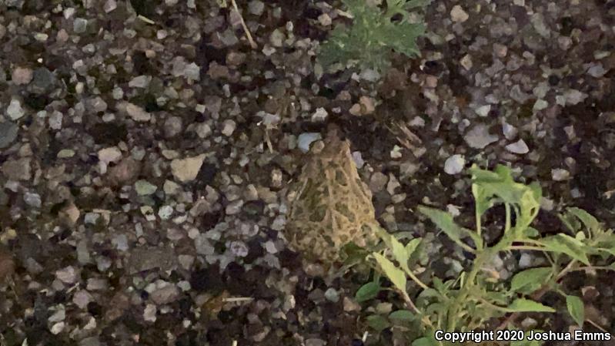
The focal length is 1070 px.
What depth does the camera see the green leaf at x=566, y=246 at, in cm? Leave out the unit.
56.2
